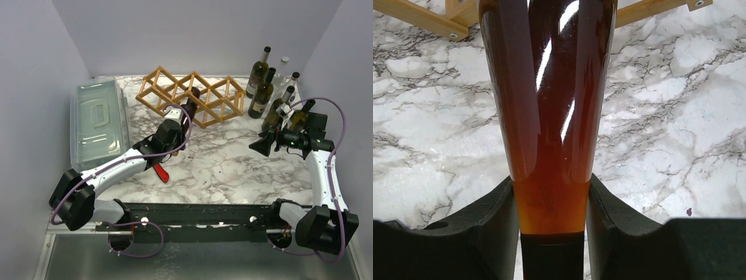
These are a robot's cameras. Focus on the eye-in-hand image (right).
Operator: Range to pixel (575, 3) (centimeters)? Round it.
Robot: 8 cm.
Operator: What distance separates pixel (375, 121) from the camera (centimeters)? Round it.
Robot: 25 cm.
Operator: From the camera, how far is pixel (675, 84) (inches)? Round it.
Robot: 12 in.
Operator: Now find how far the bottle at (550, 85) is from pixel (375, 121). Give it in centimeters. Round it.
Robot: 24 cm.
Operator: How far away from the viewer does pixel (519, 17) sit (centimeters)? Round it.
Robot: 8 cm.
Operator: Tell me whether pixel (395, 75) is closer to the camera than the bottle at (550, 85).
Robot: No.
